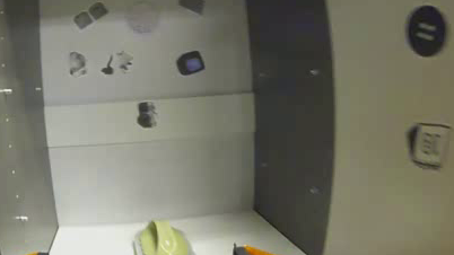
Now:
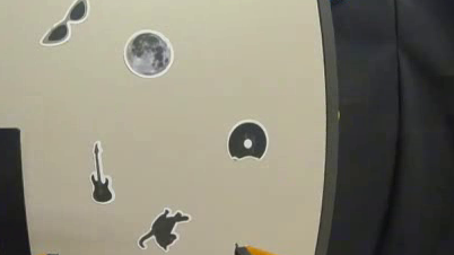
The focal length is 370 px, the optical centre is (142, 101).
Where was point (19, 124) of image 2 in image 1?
moved
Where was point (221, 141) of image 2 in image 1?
moved
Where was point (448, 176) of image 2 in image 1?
hidden
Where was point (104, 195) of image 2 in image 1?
moved
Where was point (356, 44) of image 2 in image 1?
hidden
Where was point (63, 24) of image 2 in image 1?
moved
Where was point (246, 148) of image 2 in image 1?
moved
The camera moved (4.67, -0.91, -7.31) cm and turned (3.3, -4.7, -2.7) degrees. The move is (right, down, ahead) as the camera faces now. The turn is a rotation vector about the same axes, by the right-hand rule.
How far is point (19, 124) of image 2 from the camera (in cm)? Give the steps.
Match in image 1: it moved, so can't triangulate
Estimated depth ≈ 30.4 cm
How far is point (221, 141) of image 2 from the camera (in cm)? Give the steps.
Match in image 1: it moved, so can't triangulate
Estimated depth ≈ 31.9 cm
